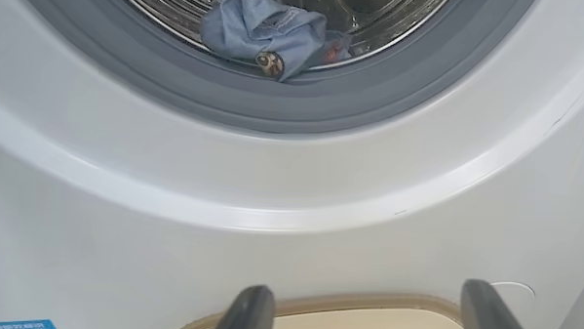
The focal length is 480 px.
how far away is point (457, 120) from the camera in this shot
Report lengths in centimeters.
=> 33.9 cm
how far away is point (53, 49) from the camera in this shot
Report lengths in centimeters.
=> 30.3 cm
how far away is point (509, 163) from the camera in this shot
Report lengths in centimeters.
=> 34.2 cm
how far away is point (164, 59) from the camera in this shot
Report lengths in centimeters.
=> 31.3 cm
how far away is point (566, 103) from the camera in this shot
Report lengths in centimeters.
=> 31.7 cm
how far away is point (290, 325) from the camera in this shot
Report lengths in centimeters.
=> 42.4 cm
